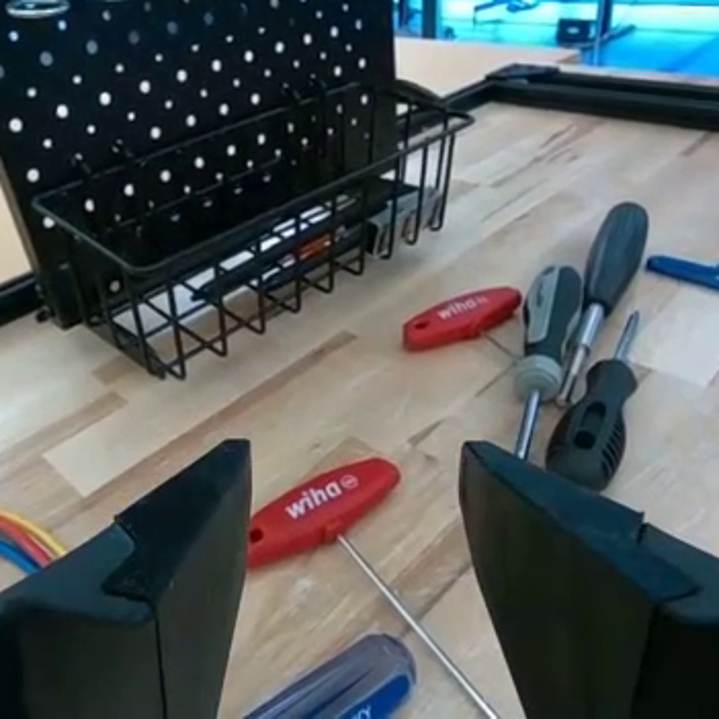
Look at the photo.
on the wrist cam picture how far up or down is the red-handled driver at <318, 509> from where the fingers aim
Shift 9.3 cm down to line up.

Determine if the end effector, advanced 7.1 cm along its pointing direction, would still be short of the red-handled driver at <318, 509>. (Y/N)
Y.

